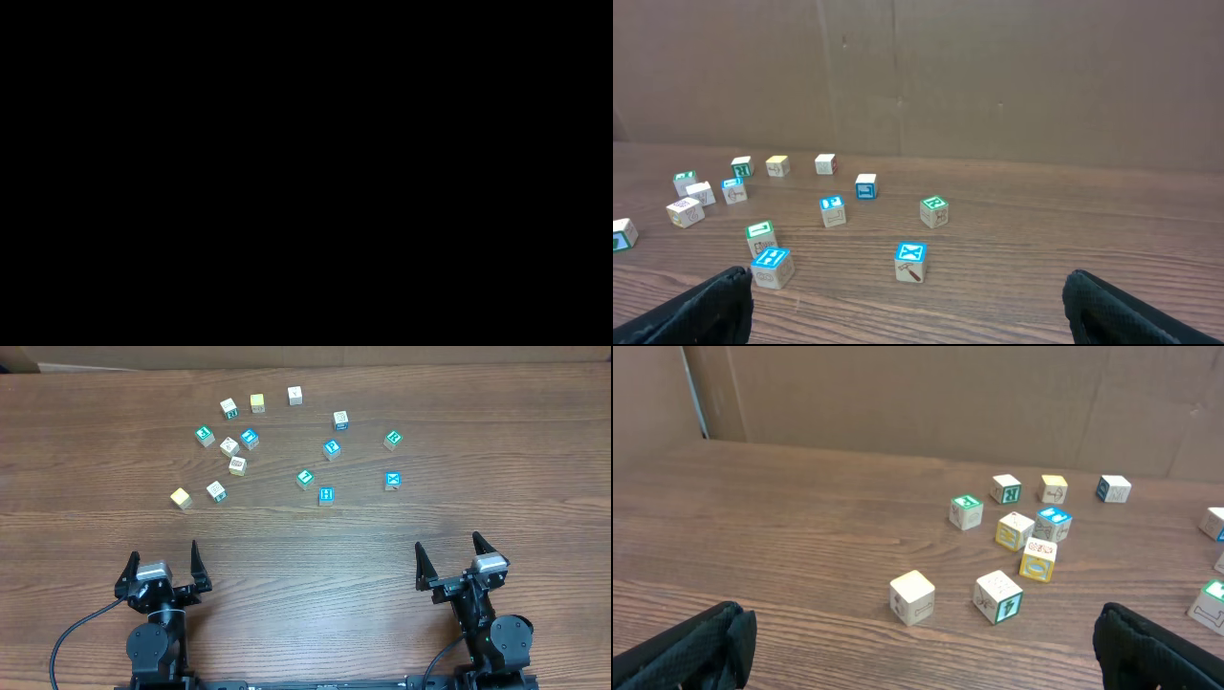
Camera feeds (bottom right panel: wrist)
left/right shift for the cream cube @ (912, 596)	Right 0.2 centimeters.
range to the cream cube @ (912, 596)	28.8 centimeters.
